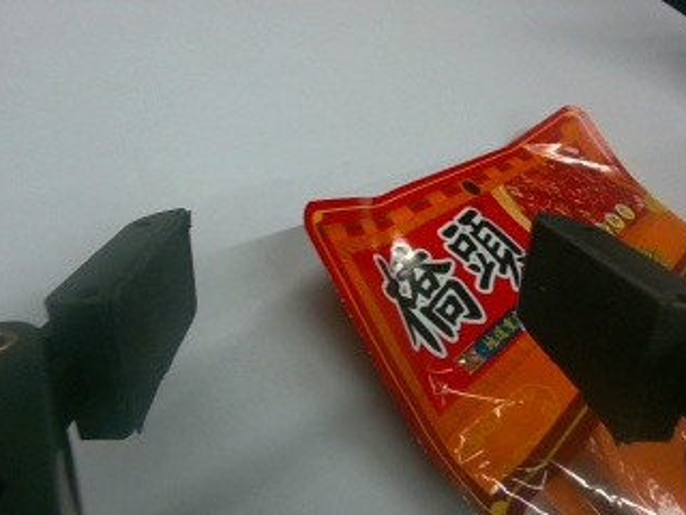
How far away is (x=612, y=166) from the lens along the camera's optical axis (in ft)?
0.728

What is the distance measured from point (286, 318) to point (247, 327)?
1.1 cm

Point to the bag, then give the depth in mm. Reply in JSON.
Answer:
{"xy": [506, 322], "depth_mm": 139}

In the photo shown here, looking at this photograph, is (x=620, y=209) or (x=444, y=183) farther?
(x=620, y=209)

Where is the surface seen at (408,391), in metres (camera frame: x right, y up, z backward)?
(0.015, -0.031, -0.110)

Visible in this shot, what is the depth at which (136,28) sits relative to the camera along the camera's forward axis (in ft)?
0.609

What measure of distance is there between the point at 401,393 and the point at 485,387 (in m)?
0.026

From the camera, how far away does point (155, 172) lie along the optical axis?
0.470 feet

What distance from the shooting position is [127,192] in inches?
5.33

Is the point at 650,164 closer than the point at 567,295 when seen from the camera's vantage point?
No

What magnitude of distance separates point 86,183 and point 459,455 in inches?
4.88

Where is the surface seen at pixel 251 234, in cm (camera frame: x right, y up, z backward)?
(-2.8, 0.7, -14.1)

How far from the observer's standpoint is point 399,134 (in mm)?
198

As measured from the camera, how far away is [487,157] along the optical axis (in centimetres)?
20.0

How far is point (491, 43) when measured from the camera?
0.291m

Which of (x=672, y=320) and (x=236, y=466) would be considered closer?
(x=672, y=320)

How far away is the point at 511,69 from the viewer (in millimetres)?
276

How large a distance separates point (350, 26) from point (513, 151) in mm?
109
